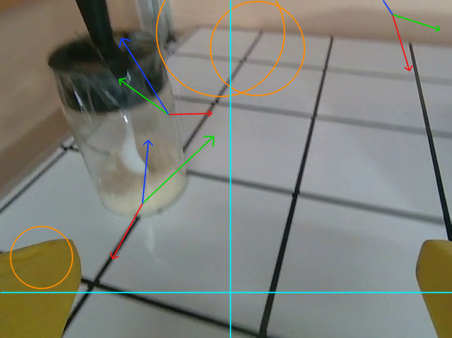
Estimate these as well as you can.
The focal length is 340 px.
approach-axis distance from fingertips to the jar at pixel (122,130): 10.5 cm
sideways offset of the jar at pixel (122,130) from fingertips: left 7.0 cm
